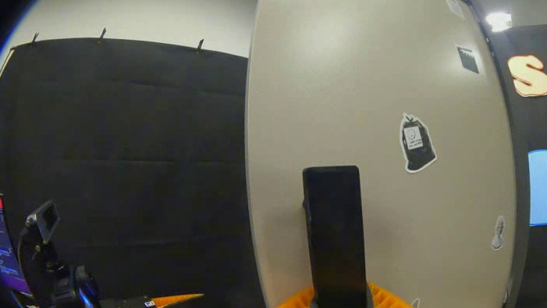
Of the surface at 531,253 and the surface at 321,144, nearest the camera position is the surface at 321,144.
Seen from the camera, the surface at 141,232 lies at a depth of 64.9 cm.
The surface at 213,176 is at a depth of 78.9 cm.
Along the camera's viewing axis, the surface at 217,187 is 78.5 cm out.
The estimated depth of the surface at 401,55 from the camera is 19.1 cm.
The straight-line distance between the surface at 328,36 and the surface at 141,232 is 74.5 cm.
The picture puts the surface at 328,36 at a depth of 17.4 cm.
